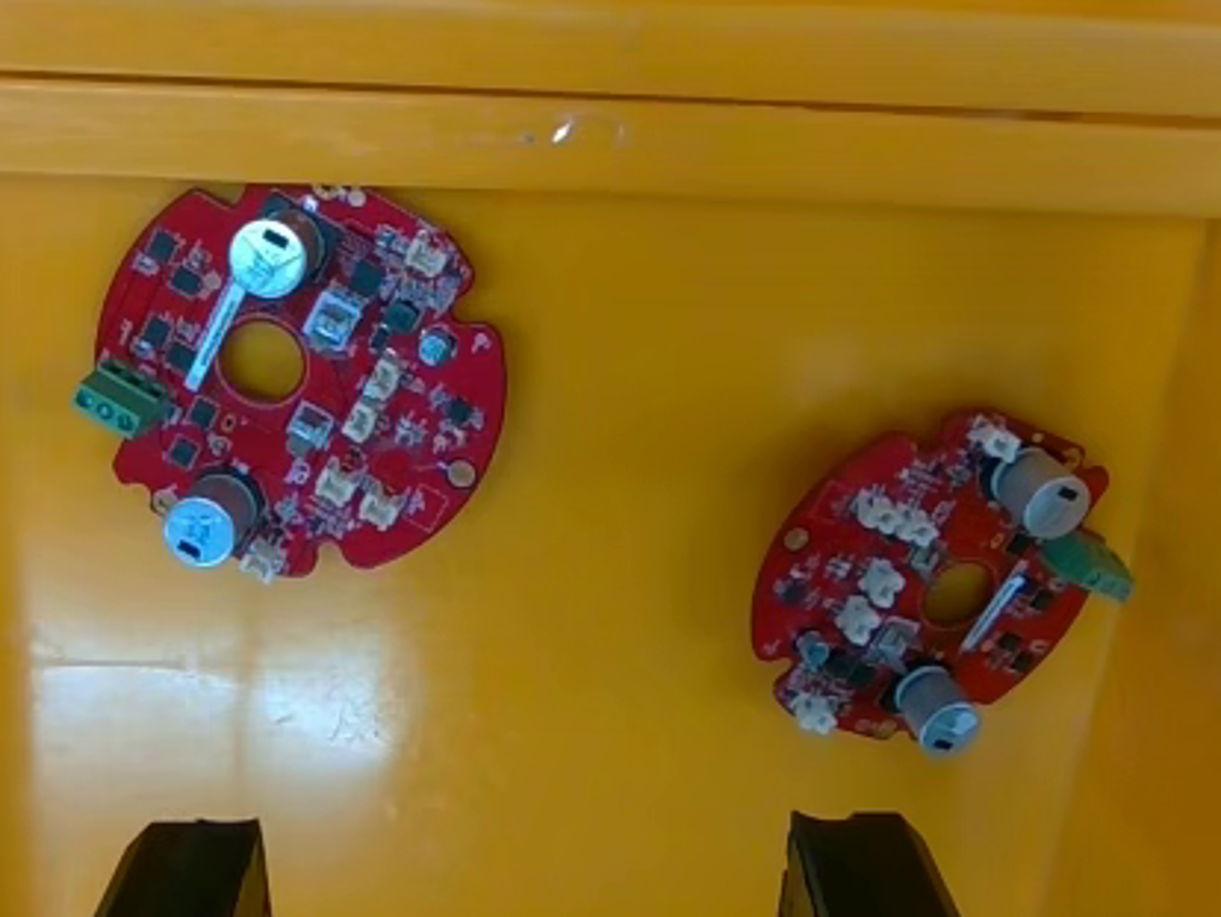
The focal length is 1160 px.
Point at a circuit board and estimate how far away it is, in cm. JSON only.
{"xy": [387, 417], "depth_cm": 25.4}
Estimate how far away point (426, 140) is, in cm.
18.4
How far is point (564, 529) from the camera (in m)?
0.28
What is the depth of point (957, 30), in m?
0.18
